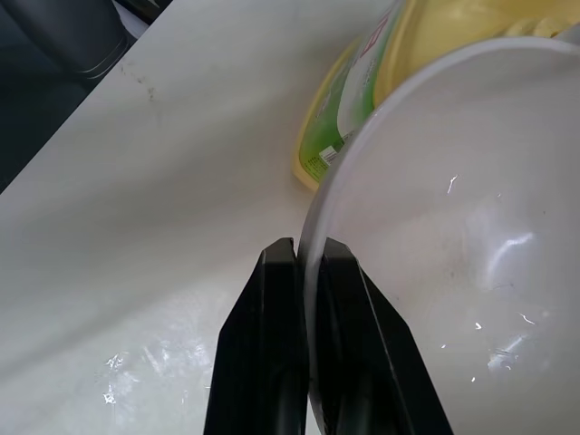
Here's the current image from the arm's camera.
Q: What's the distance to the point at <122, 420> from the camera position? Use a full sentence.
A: The camera sees the point at <122, 420> at a depth of 9.9 inches.
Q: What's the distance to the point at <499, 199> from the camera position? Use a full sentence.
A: The camera sees the point at <499, 199> at a depth of 5.4 inches.
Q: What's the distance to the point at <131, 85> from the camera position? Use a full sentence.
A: The camera sees the point at <131, 85> at a depth of 10.9 inches.
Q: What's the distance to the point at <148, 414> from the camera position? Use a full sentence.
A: The camera sees the point at <148, 414> at a depth of 10.1 inches.
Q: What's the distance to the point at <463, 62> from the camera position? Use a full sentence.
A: The camera sees the point at <463, 62> at a depth of 3.4 inches.
